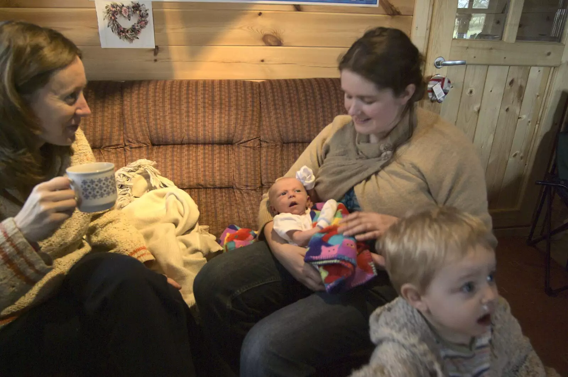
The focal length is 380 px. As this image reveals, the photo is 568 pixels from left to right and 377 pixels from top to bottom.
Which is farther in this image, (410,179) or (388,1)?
(388,1)

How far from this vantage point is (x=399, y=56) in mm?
1079

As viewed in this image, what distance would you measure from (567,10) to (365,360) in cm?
225

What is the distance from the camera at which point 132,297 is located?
1.00 metres

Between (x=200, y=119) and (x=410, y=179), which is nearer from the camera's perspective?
(x=410, y=179)

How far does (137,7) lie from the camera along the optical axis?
1852 mm

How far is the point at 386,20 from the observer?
6.75 feet

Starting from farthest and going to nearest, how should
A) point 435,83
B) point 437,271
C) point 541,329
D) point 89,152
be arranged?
point 435,83
point 541,329
point 89,152
point 437,271

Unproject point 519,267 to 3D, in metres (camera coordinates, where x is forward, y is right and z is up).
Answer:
(2.19, 1.37, -0.46)

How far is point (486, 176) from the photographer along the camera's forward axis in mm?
2404

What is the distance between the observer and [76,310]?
1.08 meters

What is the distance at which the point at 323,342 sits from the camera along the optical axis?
104 cm

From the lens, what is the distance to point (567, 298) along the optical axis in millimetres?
1945

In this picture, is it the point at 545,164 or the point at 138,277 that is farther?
the point at 545,164

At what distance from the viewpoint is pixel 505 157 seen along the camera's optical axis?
7.77 ft

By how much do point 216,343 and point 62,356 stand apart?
455 mm

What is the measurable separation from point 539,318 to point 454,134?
1.24 metres

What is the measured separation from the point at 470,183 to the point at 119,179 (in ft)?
4.57

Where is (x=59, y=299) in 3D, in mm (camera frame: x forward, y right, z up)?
(1081, -648, -321)

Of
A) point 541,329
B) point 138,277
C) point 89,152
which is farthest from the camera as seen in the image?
point 541,329

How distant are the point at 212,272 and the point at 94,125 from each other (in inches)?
40.4

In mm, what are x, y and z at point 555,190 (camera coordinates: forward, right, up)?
(2160, 1562, -13)

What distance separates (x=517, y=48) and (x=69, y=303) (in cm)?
246
